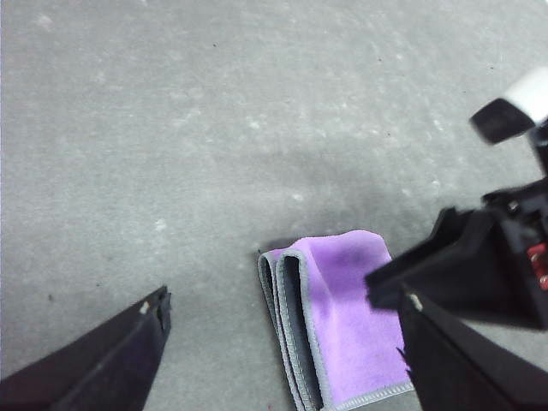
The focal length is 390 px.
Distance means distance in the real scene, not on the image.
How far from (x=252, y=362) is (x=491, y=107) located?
8.70 inches

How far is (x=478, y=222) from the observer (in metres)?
0.209

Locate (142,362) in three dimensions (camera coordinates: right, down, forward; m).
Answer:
(-0.037, 0.041, 0.103)

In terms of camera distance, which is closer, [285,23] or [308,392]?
[308,392]

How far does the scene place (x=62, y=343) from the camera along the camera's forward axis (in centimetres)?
24.0

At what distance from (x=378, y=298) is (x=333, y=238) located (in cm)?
10.4

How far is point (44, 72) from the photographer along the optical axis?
13.17 inches

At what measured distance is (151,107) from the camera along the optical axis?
35.5cm

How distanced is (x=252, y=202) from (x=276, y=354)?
12.7 centimetres

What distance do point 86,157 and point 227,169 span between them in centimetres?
11.2

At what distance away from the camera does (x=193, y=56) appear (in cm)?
40.7

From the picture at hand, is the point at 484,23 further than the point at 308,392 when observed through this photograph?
Yes

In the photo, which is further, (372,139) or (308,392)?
(372,139)

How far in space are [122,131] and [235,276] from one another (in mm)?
157

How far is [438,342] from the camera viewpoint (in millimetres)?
97

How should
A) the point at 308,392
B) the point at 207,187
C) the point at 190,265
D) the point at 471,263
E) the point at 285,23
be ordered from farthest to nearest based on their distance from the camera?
the point at 285,23 > the point at 207,187 > the point at 190,265 > the point at 308,392 > the point at 471,263

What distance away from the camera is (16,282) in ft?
0.813

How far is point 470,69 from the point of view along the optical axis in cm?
60.4

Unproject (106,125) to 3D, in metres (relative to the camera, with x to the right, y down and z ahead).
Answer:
(-0.150, -0.067, 0.329)

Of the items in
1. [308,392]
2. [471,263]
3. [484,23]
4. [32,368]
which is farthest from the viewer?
[484,23]

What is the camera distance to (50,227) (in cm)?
27.2

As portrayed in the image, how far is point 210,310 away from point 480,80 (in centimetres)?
54.5

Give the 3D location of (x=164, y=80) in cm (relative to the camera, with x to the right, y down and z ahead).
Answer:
(-11.6, -12.1, 37.7)
